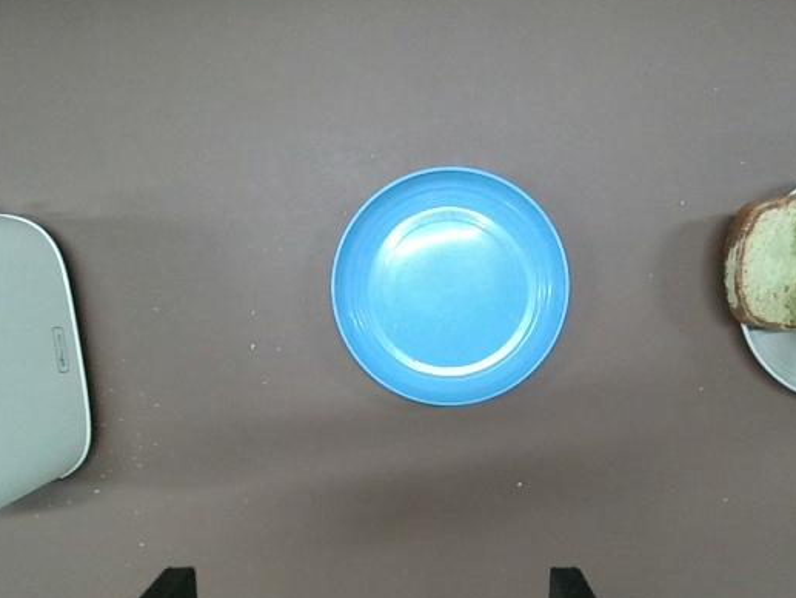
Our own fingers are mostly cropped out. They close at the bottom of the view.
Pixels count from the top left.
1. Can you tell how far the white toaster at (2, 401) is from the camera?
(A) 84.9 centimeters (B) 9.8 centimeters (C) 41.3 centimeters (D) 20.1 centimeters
C
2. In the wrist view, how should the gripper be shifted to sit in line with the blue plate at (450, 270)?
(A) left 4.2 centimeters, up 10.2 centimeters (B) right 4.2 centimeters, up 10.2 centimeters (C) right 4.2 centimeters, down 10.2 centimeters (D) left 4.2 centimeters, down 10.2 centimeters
B
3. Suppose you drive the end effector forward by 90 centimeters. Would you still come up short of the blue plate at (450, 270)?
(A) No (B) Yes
A
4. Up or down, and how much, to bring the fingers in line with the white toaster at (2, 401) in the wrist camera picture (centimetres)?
Up 0.7 centimeters.
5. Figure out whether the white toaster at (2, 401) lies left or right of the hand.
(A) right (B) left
B
